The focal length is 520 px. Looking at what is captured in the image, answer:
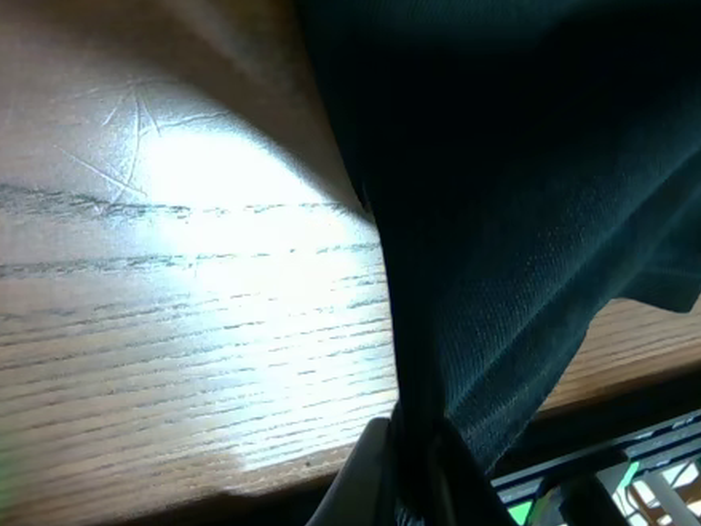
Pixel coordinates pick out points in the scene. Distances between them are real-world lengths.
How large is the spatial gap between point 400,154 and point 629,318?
0.456ft

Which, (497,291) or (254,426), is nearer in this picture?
(497,291)

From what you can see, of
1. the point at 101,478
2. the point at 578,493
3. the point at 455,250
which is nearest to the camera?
the point at 455,250

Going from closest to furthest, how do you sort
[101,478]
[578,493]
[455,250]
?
[455,250] < [101,478] < [578,493]

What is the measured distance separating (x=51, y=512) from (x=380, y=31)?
0.570 feet

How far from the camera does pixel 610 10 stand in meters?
0.112

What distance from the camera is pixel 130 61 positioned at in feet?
0.325

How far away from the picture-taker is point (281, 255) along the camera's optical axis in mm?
135

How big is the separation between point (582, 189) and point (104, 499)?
174mm

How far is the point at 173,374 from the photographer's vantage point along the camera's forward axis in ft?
0.494

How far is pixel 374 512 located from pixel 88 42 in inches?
3.54

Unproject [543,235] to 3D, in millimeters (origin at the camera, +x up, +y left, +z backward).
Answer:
(7, -47, -123)

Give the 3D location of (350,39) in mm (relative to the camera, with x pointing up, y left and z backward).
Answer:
(44, 0, -102)

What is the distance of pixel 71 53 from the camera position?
96 millimetres

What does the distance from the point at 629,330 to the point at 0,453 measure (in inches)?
8.60

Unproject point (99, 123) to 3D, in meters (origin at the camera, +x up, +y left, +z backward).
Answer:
(0.027, 0.047, -0.105)

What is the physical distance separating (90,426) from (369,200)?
103mm

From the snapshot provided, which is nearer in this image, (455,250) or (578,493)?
(455,250)

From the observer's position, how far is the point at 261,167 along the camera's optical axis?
4.65 inches

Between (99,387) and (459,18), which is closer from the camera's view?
(459,18)

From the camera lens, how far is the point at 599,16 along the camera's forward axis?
113mm

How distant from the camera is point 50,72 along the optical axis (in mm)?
97

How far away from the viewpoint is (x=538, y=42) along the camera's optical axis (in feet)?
0.368
